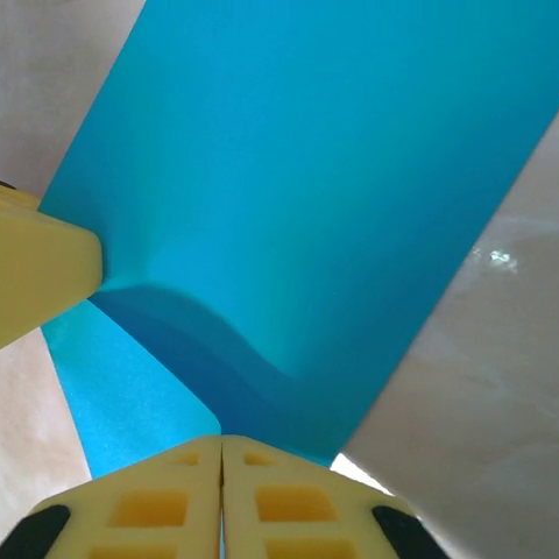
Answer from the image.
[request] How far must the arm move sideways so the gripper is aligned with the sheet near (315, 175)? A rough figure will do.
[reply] Looks like 2 cm right.
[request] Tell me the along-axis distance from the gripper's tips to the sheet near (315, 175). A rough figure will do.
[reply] About 3 cm.
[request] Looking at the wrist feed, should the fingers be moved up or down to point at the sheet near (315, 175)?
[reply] Go up.
